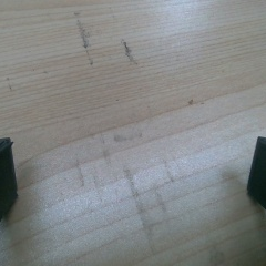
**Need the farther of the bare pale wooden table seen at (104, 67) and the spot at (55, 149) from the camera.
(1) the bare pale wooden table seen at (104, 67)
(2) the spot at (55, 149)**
(1) the bare pale wooden table seen at (104, 67)

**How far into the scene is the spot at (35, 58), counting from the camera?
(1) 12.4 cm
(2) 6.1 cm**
(1) 12.4 cm

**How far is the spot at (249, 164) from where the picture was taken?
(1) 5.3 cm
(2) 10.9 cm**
(2) 10.9 cm

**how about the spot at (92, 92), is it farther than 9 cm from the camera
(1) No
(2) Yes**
(2) Yes

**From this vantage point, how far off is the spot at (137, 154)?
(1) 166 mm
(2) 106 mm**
(2) 106 mm

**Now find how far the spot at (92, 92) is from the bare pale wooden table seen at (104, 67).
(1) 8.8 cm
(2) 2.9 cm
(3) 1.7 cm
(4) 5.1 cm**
(3) 1.7 cm

